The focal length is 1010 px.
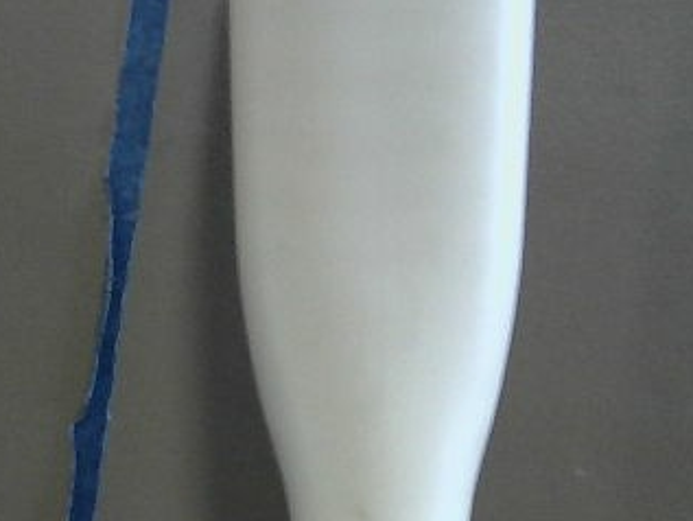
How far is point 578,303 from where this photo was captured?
0.248 meters

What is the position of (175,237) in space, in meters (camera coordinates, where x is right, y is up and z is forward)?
(-0.043, 0.006, 0.255)

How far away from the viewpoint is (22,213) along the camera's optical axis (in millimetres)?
257

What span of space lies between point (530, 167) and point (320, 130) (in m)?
0.095

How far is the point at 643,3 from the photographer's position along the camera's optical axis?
0.805 ft

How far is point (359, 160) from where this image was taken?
0.541 feet

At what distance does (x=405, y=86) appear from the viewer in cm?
16.7

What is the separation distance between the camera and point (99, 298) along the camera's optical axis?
0.840ft

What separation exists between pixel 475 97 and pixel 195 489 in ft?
0.446

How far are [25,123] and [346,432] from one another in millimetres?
142

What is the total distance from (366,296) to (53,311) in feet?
0.408

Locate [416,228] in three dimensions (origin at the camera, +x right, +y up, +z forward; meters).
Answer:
(0.011, 0.005, 0.163)

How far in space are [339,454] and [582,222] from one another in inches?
4.47

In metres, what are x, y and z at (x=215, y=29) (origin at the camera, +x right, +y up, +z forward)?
(-0.033, 0.057, 0.253)

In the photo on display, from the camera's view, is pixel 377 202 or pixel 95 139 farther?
pixel 95 139

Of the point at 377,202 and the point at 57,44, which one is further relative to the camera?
the point at 57,44

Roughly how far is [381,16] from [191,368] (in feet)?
0.388

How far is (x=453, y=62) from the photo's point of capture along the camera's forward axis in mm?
168

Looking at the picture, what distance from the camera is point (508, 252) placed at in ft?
0.553

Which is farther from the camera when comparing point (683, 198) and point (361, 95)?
point (683, 198)

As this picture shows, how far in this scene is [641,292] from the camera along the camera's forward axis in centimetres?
24.7
